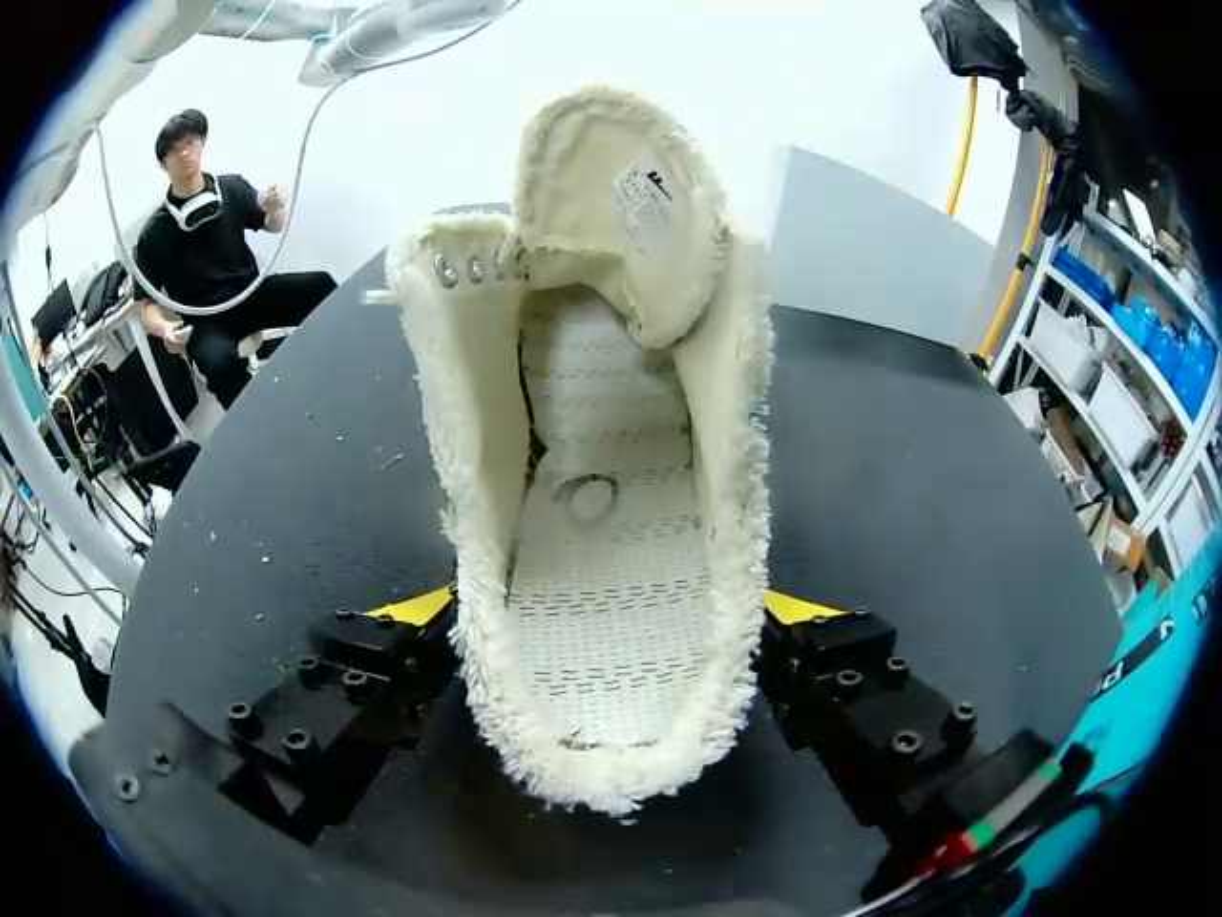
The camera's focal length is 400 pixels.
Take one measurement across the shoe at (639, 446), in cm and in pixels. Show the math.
Real size: about 6.9 cm
Opposite edges: (442, 482), (760, 424)
Size in pixels = sqrt((760 - 442)^2 + (482 - 424)^2) = 323 px
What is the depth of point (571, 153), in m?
0.10
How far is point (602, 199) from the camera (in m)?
0.12
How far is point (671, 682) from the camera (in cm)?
9.6
